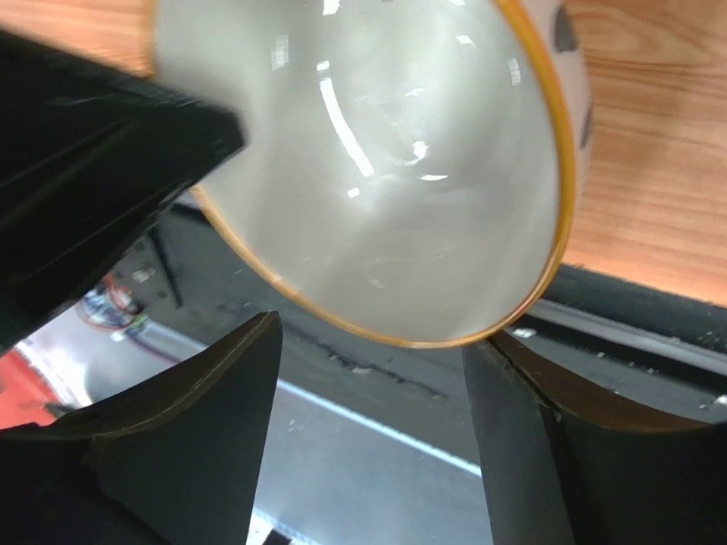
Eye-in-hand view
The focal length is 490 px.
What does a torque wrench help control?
How tightly a bolt is turned

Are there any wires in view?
Yes, at the left

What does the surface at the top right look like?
It is a light brown surface with a wood grain pattern.

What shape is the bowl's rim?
Round

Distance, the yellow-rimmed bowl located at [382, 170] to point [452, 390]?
131 millimeters.

